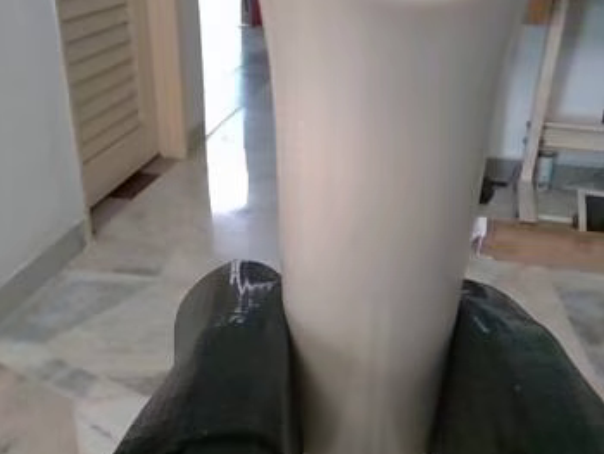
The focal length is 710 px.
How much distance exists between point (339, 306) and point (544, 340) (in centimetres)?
2.4

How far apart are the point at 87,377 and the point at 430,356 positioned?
4.342 feet

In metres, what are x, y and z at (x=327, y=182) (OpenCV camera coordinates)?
(0.002, -0.004, 0.070)

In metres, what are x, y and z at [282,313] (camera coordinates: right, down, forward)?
(-0.002, 0.011, 0.086)

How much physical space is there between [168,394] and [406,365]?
0.088 ft

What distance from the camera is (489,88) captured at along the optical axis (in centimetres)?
6.6

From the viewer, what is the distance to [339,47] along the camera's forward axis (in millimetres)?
63

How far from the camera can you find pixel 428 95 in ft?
0.21

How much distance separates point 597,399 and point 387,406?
2.4 centimetres

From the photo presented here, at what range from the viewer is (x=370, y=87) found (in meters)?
0.06

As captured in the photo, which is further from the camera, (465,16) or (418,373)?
(418,373)

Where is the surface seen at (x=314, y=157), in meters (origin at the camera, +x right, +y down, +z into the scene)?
(0.001, -0.007, 0.069)

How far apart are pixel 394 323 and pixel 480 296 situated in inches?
0.62

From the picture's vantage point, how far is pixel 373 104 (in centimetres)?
6.4

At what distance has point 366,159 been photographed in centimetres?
6.7

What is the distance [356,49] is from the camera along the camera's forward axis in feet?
0.20

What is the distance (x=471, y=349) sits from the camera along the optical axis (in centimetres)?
8.1

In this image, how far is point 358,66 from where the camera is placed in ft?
0.21
